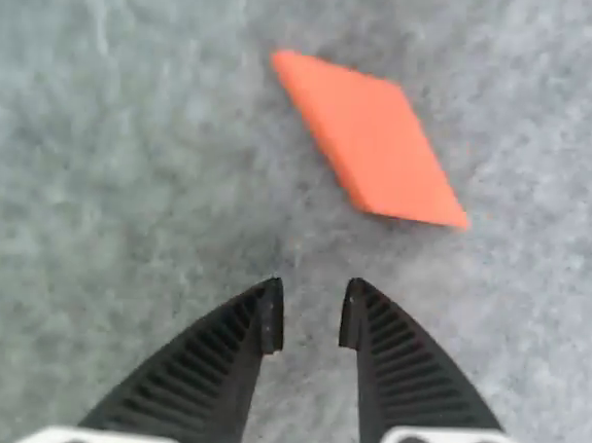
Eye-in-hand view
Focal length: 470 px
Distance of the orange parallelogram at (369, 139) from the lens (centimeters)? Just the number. 14.2
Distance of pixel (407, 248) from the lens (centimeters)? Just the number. 15.5
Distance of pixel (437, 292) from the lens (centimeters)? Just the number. 16.1
